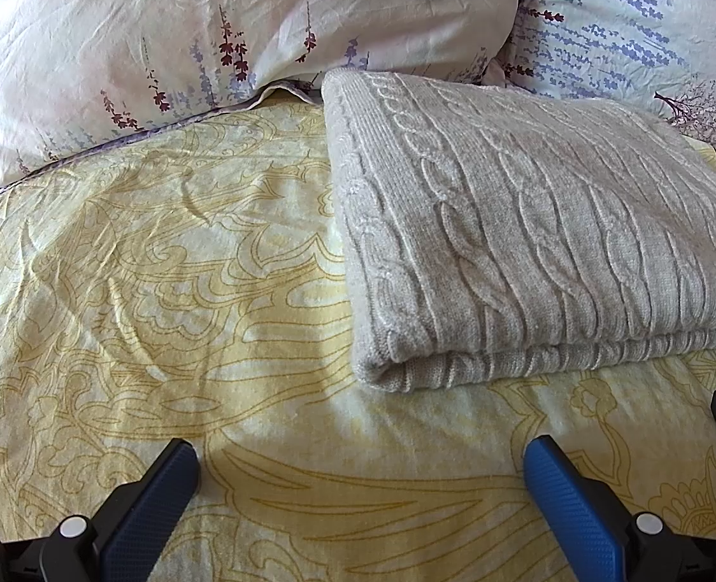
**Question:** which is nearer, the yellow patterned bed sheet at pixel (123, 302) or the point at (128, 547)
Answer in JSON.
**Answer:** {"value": "point at (128, 547)"}

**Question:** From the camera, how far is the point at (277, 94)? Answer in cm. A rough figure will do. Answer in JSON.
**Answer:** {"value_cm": 31}

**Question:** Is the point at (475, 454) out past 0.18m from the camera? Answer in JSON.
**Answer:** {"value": false}

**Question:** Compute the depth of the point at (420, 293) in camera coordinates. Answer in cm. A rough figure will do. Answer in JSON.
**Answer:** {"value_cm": 11}

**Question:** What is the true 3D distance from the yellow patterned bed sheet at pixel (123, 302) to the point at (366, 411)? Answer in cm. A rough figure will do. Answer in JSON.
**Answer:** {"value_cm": 12}

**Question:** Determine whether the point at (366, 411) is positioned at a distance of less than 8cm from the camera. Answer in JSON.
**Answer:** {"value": false}

